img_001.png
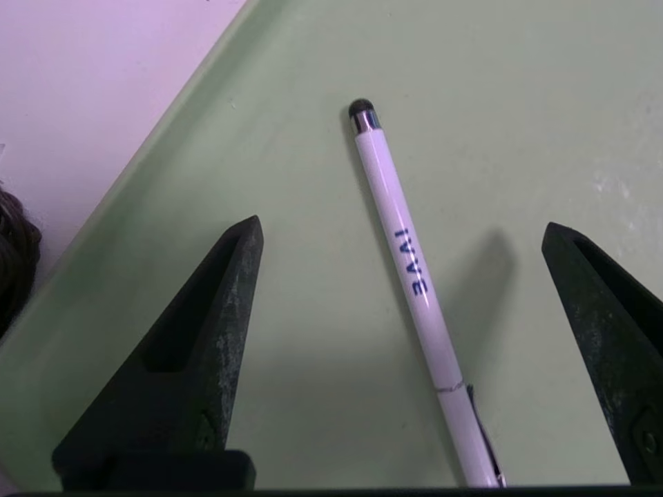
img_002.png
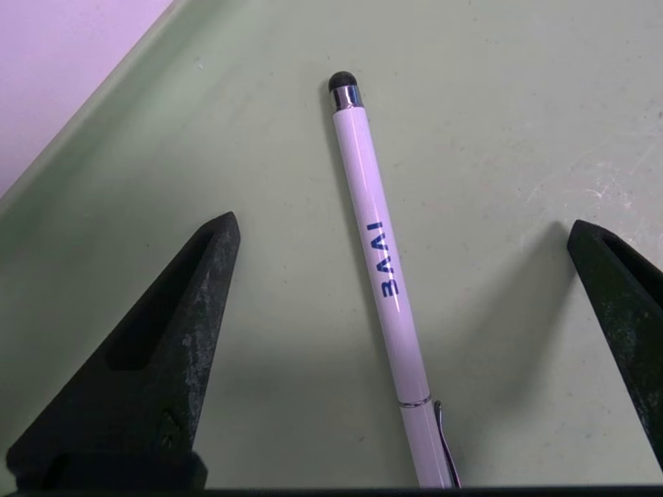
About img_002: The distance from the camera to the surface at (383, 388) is 13 cm.
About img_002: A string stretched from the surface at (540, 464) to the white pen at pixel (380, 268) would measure 8 cm.
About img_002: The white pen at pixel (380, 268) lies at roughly 12 cm from the camera.
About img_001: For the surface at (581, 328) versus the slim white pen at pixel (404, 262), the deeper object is the slim white pen at pixel (404, 262).
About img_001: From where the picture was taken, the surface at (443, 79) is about 14 cm away.
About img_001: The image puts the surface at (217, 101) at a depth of 15 cm.
